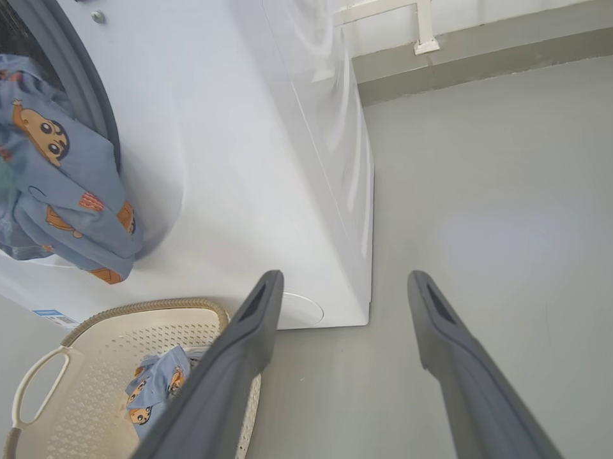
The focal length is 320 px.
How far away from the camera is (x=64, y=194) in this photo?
11.16 inches

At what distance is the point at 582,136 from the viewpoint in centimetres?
55.3

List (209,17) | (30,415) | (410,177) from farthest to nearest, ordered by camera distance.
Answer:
(410,177) > (30,415) > (209,17)

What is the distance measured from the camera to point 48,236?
305 millimetres

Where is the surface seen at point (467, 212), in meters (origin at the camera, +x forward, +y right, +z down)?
(0.542, 0.292, -0.030)

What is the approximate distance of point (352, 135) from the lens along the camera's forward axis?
46.7cm

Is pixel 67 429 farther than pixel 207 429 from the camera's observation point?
Yes

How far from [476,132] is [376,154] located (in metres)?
0.228

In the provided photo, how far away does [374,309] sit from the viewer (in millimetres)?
486

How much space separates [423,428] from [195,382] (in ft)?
1.298

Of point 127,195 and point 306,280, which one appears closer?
point 127,195

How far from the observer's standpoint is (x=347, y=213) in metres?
0.383

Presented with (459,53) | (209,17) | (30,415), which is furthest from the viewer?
(459,53)

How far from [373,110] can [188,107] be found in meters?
0.750

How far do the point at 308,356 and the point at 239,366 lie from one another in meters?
0.438

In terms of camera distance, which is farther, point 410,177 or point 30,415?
point 410,177

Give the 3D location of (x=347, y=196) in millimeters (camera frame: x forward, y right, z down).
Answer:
(393, 53, -41)

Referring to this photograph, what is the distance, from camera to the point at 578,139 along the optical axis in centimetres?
55.2

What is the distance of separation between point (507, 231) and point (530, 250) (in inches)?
1.91

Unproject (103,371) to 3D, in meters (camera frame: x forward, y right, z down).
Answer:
(0.509, -0.319, 0.224)

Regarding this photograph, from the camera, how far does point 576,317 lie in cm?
37.1

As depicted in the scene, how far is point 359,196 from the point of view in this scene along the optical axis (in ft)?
1.549

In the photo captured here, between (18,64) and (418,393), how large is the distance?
1.715ft
